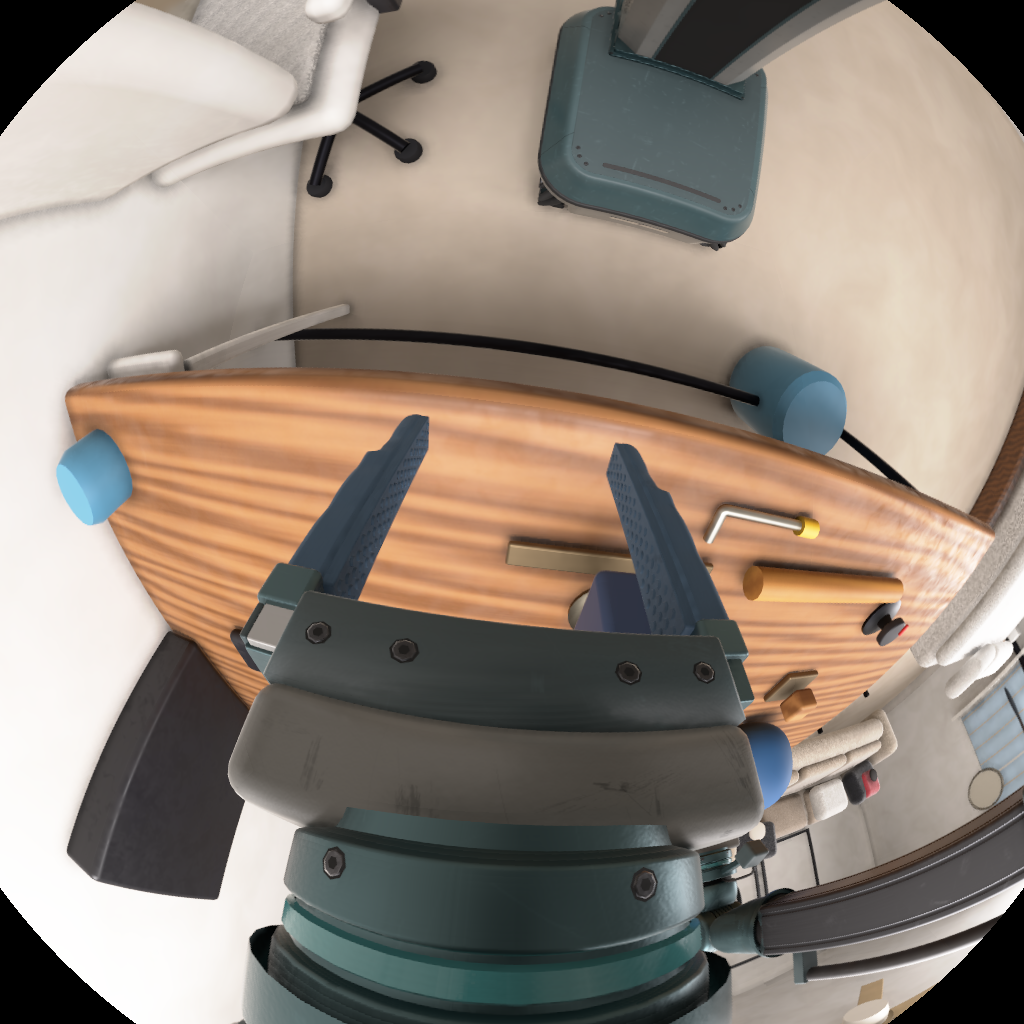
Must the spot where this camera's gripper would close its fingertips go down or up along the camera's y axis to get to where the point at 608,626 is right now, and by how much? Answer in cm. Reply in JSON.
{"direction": "down", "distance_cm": 10.5}

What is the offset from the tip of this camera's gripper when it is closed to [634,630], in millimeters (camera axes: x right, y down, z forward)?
(77, 107, 69)

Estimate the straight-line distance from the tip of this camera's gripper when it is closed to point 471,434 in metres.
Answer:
0.149

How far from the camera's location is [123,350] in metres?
0.365

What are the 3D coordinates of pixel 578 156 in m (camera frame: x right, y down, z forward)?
(0.122, -0.652, 0.480)

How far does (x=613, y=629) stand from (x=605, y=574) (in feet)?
0.168

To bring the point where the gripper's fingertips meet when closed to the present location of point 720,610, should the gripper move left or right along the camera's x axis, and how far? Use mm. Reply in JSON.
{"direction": "right", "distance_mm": 49}

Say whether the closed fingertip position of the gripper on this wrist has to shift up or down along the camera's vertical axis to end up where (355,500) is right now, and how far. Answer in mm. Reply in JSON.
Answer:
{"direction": "down", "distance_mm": 26}

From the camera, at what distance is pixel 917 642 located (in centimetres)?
142.5

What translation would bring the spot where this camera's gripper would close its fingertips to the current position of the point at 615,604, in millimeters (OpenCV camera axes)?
(68, 93, 87)

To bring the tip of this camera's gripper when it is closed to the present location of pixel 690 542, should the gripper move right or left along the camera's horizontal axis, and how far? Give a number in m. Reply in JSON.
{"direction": "right", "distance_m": 0.051}

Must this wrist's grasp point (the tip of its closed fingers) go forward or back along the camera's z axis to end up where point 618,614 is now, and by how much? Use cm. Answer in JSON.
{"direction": "forward", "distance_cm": 8.0}

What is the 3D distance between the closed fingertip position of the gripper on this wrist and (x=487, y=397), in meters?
0.141

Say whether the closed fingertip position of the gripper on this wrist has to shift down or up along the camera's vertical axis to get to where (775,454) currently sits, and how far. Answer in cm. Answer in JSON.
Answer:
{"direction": "up", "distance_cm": 2.5}

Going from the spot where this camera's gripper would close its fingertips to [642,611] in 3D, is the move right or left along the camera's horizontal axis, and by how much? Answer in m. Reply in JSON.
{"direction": "right", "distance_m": 0.087}

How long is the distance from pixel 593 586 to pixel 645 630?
0.058 m

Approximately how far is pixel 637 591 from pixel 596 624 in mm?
39

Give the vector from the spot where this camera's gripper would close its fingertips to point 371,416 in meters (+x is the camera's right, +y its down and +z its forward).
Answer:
(-0.121, -0.050, 0.133)

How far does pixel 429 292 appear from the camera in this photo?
0.874 m

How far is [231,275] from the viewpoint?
0.584 metres
